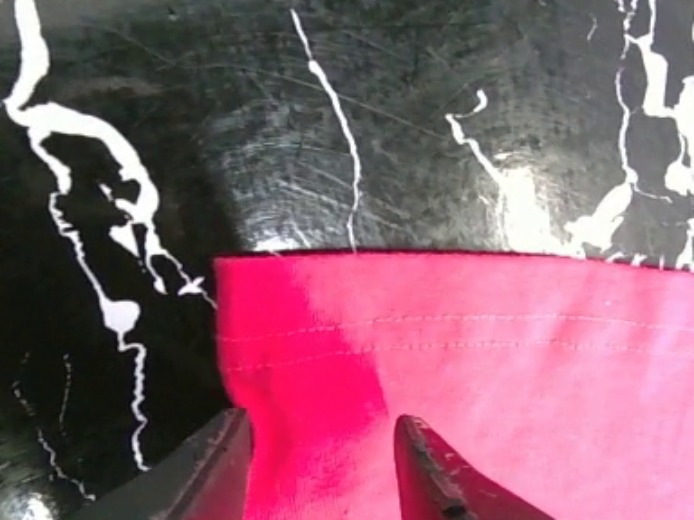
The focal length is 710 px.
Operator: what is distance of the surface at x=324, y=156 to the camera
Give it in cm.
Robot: 14.7 cm
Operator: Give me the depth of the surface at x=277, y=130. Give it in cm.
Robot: 14.3 cm
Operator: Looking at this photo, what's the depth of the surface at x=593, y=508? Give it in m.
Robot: 0.183 m
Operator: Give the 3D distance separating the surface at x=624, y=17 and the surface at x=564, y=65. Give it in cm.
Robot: 1.8 cm
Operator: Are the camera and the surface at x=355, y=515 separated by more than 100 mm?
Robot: yes
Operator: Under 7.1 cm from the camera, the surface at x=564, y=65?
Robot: no
